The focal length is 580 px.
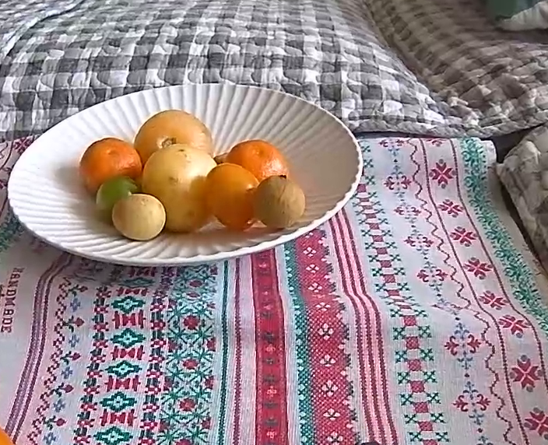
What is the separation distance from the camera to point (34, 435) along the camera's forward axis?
0.224m

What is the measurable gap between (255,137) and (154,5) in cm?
28.7

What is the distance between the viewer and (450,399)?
0.246m

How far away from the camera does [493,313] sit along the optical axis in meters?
0.284

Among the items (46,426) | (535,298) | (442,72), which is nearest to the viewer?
(46,426)

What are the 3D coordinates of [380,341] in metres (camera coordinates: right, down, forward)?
(0.051, 0.054, 0.267)

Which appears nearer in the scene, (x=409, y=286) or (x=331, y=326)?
(x=331, y=326)

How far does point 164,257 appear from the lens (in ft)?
0.858

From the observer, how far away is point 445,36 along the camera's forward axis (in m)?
0.550

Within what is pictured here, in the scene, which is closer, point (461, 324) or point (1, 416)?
point (1, 416)

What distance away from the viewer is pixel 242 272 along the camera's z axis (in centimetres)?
31.7

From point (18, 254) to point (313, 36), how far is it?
31.2 cm

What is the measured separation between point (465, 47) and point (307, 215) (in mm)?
305

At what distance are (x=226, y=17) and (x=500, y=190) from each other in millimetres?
290

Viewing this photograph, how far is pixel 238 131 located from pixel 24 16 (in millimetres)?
311

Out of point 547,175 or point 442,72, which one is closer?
point 547,175

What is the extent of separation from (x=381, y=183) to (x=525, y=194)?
9.8 centimetres

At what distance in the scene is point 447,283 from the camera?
30.8 centimetres

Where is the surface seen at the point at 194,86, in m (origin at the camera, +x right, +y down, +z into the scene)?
(-0.057, -0.103, 0.428)

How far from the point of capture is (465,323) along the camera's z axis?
27.0 cm

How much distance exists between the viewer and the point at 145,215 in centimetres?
29.6

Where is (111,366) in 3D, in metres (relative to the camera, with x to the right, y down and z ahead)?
(-0.075, 0.067, 0.256)

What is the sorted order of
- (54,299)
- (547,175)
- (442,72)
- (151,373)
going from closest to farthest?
(151,373), (54,299), (547,175), (442,72)
